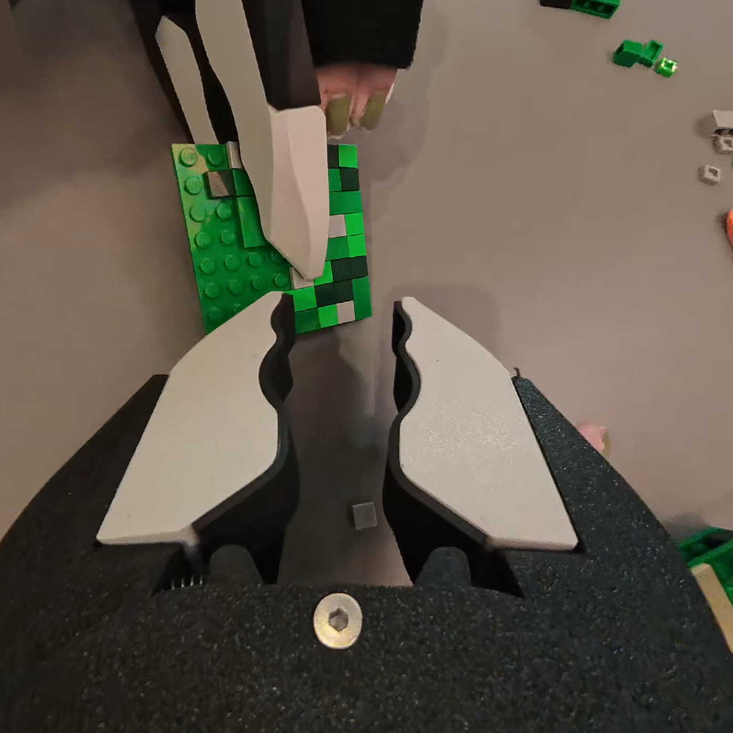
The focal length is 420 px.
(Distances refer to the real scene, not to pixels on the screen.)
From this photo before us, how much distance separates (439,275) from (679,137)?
154mm

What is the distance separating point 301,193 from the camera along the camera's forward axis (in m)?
0.116

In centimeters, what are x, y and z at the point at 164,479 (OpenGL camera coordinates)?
(-3.4, -1.9, -7.0)

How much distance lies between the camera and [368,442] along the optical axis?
162mm

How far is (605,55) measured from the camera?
218mm

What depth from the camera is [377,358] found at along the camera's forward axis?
169 millimetres

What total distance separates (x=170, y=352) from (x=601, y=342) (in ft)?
0.585

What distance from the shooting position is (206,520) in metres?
0.065

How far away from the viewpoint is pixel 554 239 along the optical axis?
0.192 meters

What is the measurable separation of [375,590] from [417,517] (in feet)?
0.063

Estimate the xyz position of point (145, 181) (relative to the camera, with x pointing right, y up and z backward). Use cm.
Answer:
(-9.5, 8.0, -16.8)

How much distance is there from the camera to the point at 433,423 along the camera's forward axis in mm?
83

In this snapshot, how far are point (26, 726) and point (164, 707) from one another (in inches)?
0.52

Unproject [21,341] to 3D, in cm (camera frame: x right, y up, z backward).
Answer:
(-12.9, 1.0, -14.9)

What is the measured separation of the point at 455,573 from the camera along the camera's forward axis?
61mm

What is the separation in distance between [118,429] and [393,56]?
0.121 m

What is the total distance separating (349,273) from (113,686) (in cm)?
13.1

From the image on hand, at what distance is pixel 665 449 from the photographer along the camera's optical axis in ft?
0.588
